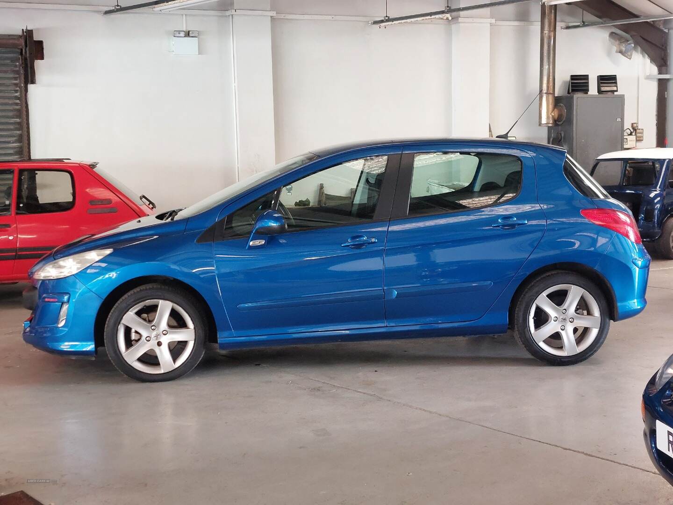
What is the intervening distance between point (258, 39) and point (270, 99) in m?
0.90

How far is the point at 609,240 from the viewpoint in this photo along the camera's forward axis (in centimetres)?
496

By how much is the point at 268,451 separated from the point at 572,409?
168 centimetres

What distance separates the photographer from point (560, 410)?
13.8 ft

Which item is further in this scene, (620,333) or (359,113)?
(359,113)

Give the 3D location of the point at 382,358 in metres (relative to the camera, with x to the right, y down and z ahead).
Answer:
(0.31, 0.72, 5.32)

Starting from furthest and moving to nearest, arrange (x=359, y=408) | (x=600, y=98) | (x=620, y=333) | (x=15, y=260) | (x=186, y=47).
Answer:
(x=600, y=98) → (x=186, y=47) → (x=15, y=260) → (x=620, y=333) → (x=359, y=408)

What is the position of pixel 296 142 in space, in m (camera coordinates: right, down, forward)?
(-0.64, -1.77, 12.55)

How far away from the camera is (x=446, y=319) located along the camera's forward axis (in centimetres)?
493

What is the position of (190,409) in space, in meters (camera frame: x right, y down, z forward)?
(-0.80, 0.87, 4.30)

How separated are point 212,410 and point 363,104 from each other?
932 centimetres

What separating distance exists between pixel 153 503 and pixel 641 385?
9.76 feet

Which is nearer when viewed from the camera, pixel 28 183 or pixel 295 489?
pixel 295 489

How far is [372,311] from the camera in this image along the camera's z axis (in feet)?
15.8

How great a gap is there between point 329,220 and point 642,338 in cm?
263

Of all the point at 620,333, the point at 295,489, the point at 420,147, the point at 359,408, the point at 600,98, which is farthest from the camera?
the point at 600,98

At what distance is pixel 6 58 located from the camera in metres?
10.4

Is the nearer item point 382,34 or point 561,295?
point 561,295

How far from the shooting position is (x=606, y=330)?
5031mm

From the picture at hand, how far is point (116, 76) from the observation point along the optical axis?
1117cm

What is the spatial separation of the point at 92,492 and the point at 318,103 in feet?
32.7

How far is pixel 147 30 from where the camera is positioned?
11297 mm

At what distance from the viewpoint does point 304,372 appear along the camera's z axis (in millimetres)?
5004
